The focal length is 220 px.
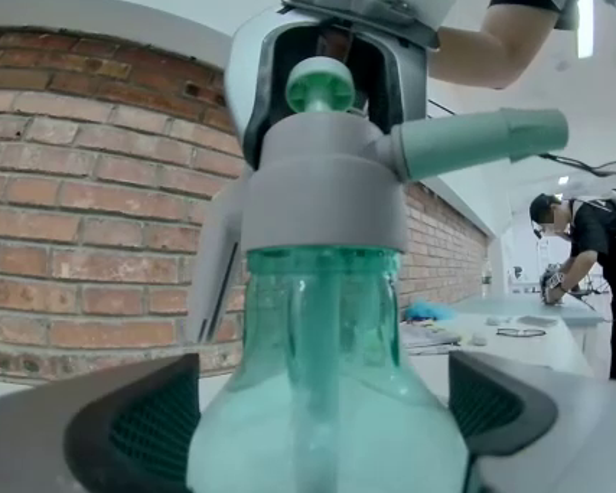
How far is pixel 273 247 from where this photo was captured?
0.253ft

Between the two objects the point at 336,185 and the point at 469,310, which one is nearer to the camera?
the point at 336,185

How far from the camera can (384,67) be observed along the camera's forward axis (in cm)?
9.6

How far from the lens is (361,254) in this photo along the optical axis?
74 mm

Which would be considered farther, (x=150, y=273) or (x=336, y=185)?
(x=150, y=273)

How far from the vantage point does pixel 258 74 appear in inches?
3.37

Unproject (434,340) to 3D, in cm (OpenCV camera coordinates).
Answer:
(32.7, 24.8, 48.2)

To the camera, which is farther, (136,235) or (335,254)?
(136,235)

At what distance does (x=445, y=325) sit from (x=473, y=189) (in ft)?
4.028

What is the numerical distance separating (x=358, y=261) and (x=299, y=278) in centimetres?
2.1

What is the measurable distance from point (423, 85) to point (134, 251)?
457 millimetres

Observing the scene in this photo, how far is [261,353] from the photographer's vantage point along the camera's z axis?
0.254 ft

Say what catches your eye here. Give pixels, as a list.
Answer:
- spray bottle (325, 459)

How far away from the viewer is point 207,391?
0.331 meters

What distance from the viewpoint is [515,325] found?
552mm

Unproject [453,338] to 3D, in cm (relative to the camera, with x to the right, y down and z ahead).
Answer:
(38.4, 24.6, 47.8)

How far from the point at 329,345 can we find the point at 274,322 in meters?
0.021

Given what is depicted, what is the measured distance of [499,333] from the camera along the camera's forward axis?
0.495m
